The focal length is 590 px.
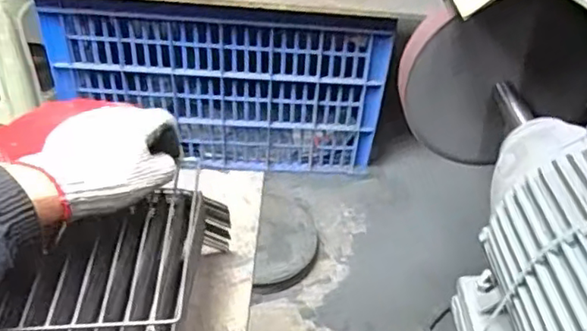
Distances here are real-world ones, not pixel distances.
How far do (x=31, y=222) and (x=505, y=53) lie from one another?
662mm

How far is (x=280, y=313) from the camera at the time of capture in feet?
4.171

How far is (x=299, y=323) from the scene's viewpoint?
4.105 ft

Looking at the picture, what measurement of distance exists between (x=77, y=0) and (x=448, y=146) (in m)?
0.896

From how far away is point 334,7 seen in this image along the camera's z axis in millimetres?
1361

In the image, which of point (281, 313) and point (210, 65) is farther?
point (210, 65)

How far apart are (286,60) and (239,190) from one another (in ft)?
2.488

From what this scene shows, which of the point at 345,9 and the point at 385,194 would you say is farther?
the point at 385,194

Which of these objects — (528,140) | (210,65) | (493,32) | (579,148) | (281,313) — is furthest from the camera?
(210,65)

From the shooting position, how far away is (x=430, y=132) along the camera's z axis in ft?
3.081

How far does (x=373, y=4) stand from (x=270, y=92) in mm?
358

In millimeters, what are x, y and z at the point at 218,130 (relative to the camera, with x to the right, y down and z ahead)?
(-203, -95, 1619)

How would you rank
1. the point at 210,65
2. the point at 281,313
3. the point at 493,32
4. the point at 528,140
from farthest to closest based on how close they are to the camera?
the point at 210,65 > the point at 281,313 > the point at 493,32 > the point at 528,140

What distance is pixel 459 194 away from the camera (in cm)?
149.7

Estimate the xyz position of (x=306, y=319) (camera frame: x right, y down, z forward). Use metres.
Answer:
(0.029, 0.326, 1.261)

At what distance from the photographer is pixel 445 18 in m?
0.807

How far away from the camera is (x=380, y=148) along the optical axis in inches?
65.47

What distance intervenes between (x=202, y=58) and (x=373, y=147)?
53.1 centimetres

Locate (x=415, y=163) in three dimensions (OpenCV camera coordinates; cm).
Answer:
(34.0, -0.5, 162.6)

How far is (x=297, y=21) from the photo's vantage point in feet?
4.559

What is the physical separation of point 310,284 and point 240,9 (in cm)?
64.5

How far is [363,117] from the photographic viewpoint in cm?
158.9

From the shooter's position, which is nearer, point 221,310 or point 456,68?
point 221,310
